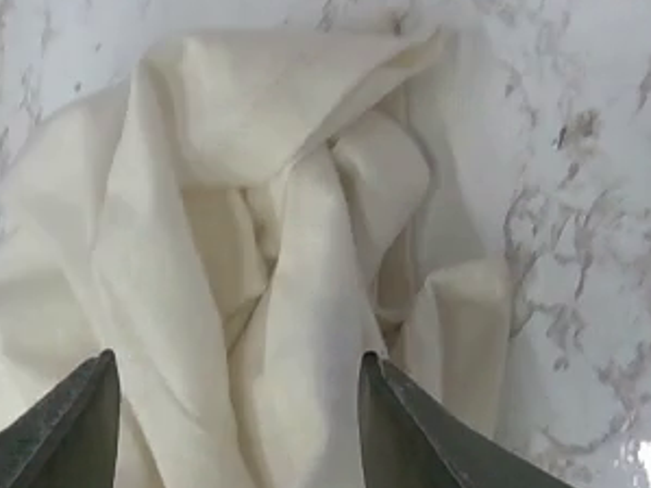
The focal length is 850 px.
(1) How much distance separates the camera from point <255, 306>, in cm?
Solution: 25.4 cm.
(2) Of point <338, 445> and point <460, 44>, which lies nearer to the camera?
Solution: Looks like point <338, 445>.
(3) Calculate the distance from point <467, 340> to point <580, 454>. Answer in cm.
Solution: Approximately 4.2 cm.
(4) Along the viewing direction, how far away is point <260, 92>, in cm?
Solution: That's 23.5 cm.
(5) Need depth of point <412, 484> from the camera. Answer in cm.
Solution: Somewhere near 10.4 cm.
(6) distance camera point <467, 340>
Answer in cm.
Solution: Close to 24.5 cm.
